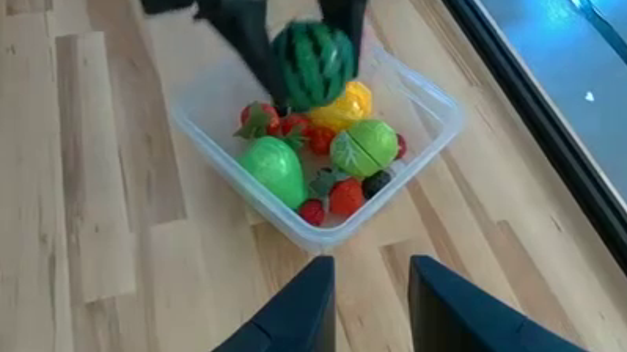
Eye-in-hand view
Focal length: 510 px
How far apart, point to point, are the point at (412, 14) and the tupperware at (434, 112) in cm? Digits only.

21.6

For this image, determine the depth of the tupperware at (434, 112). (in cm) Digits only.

40.3

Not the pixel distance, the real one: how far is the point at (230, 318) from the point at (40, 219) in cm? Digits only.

16.6

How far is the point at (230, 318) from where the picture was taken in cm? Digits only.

35.6

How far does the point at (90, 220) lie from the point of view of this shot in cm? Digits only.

39.0

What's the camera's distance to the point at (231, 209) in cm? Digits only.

40.7

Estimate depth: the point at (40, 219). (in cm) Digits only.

38.7

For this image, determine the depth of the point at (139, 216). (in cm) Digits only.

39.6

